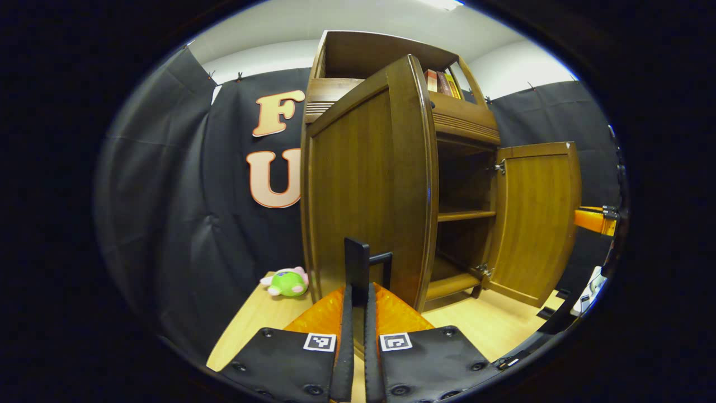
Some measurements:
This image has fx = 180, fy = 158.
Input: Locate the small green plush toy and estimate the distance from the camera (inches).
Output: (286, 282), 23 inches
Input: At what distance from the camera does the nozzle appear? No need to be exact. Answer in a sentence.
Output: This photo doesn't show any nozzle.
